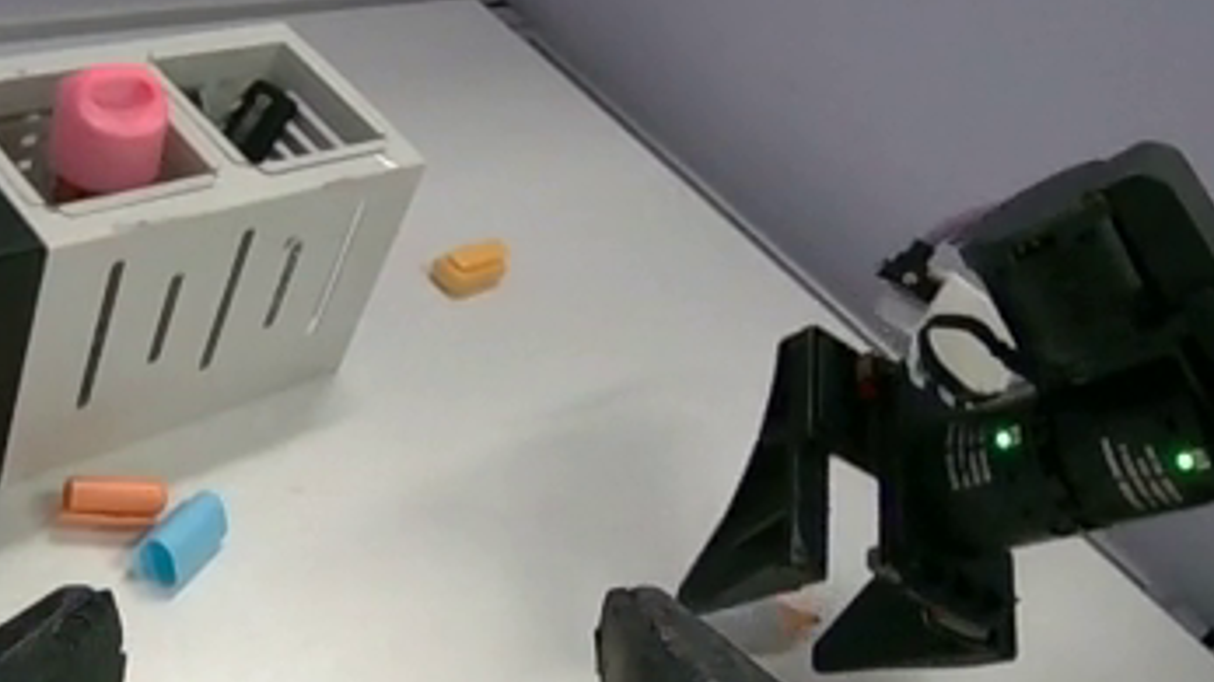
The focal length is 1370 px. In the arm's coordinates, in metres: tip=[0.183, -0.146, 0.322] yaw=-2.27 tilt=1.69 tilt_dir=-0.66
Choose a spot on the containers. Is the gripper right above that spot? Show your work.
Containers: pixel (15, 316)
Where the gripper would land: below the image
Gap right in the image ≈ -0.067 m
Gap up in the image ≈ 0.288 m
Image right, in the arm's axes = (cos(yaw), sin(yaw)) = (cos(-2.27), sin(-2.27)) = (-0.644, -0.765)
Image up, in the arm's axes = (-sin(yaw), cos(yaw)) = (0.765, -0.644)
Move = gap right · image right + gap up · image up = -0.067 · (-0.644, -0.765) + 0.288 · (0.765, -0.644) = (0.263, -0.134) m
New position = tip + move = (0.183, -0.146) + (0.263, -0.134) = (0.446, -0.280) m
Length of the move = √(0.263² + (-0.134)²) = 0.295 m
Lined up (within 0.02 m)? 0.295 ≥ 0.02, so no
